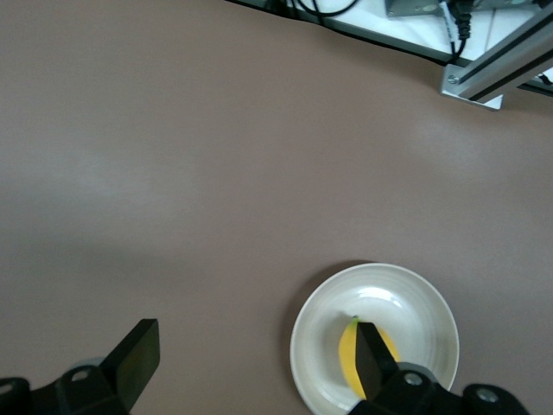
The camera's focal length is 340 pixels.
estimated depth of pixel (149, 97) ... 402mm
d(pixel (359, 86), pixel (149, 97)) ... 260mm
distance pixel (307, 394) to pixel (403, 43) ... 450mm
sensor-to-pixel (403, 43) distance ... 434mm
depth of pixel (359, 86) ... 424mm
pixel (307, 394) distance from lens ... 377mm
